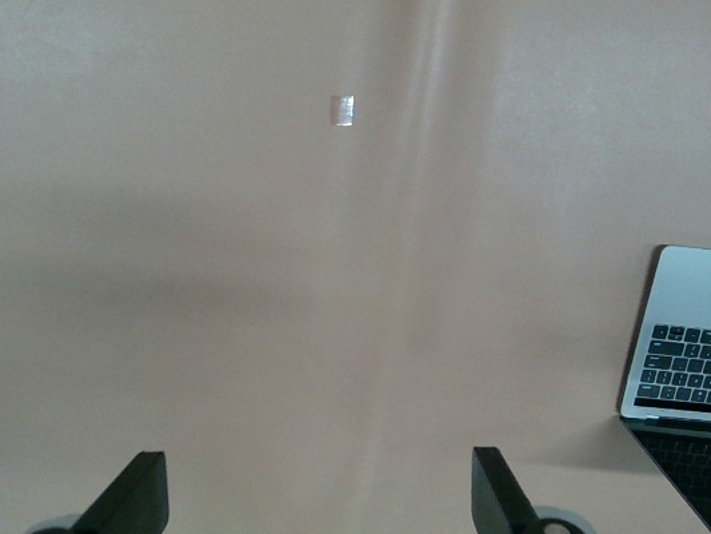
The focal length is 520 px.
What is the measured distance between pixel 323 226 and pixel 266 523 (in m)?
0.39

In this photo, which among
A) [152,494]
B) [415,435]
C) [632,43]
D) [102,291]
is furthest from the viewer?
[415,435]

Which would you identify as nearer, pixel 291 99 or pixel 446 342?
pixel 291 99

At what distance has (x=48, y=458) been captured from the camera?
62.4cm

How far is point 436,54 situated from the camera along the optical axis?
51.2 centimetres

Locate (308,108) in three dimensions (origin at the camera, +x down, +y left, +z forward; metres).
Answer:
(-0.161, 0.047, 0.525)

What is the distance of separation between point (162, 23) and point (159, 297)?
283mm

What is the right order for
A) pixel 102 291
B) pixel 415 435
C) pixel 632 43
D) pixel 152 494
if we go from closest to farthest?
1. pixel 152 494
2. pixel 632 43
3. pixel 102 291
4. pixel 415 435

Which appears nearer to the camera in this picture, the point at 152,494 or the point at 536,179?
the point at 152,494

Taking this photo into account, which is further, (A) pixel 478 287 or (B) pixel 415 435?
(B) pixel 415 435

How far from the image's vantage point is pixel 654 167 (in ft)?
1.78

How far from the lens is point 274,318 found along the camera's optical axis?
0.58 metres

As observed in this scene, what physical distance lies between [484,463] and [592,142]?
0.48 meters

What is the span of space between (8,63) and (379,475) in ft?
1.99

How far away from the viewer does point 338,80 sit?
51.8 cm

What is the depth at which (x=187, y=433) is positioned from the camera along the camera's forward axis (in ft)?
2.02

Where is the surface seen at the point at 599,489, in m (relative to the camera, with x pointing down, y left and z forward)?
(0.276, -0.304, 0.640)

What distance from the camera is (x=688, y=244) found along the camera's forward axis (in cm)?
56.2

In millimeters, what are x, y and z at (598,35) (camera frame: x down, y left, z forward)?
(-230, -241, 508)

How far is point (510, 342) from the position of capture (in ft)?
1.94

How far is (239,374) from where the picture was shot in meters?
0.60

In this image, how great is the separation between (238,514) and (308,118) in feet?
1.60

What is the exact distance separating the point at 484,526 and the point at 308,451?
1.716ft
